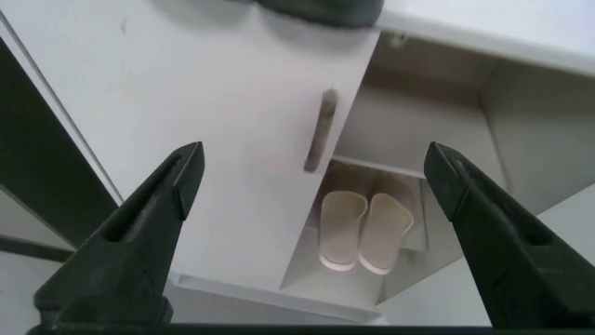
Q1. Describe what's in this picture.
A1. A gripper's dark fingers frame a white cabinet seen at a tilt, with a closed door and an open side holding a pair of pale slippers on its lower shelf.

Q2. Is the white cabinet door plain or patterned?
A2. Plain, no visible pattern

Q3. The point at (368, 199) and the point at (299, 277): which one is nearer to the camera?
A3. point at (368, 199)

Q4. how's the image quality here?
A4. Somewhat soft, with muted colours

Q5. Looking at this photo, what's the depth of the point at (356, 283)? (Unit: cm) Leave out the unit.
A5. 69.9

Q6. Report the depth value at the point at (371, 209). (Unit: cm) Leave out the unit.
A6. 55.6

